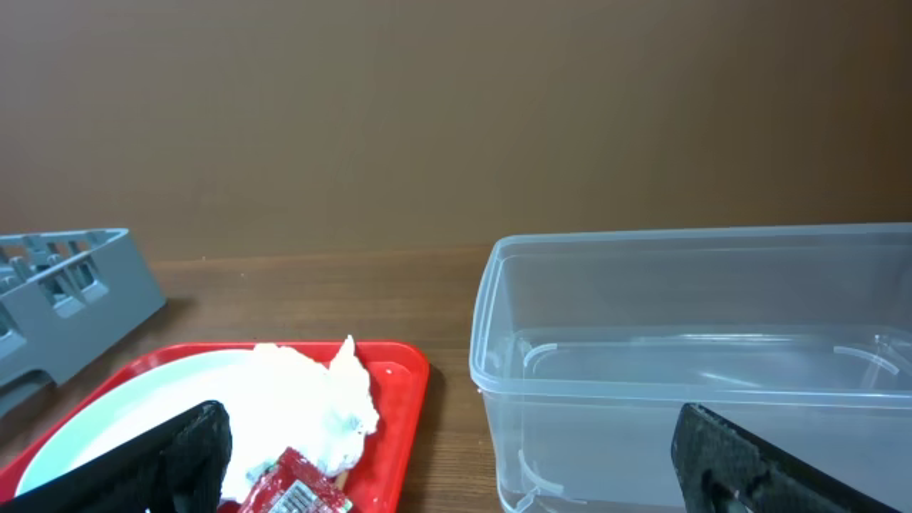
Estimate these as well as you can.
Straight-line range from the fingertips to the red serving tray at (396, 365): 32.4cm.
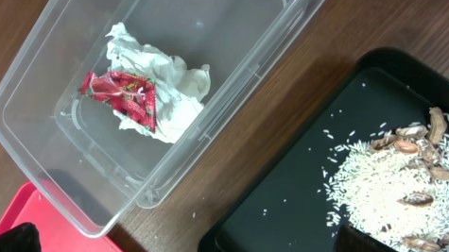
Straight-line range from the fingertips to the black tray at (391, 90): 28.1cm.
